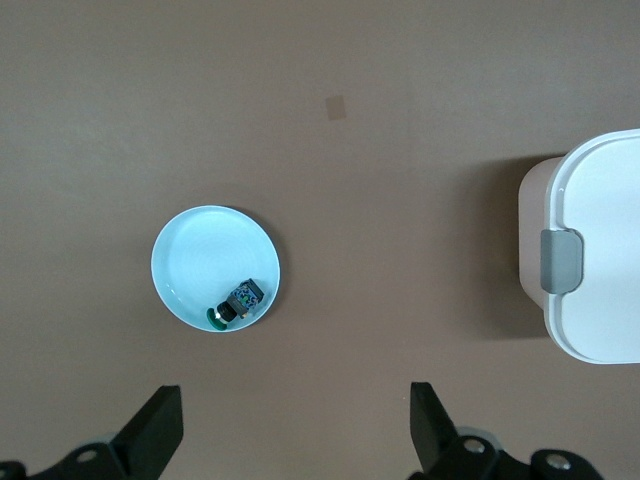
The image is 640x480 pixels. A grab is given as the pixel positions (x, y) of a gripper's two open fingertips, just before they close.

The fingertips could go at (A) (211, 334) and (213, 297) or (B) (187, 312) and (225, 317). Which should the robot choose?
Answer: A

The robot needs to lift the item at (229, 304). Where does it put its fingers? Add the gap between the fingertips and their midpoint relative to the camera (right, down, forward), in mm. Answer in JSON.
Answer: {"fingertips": [[229, 283], [260, 323]], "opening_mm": 75, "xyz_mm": [-114, 87, 565]}

